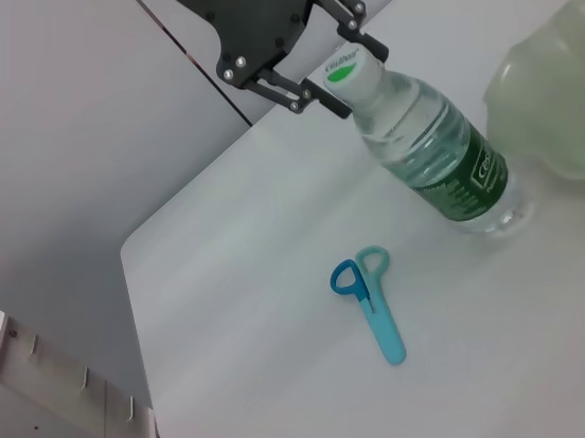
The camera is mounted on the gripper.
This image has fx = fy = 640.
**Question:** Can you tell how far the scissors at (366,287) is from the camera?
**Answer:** 19.3 inches

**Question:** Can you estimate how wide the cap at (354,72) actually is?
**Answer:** 1.2 inches

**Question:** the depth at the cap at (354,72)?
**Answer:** 14.4 inches

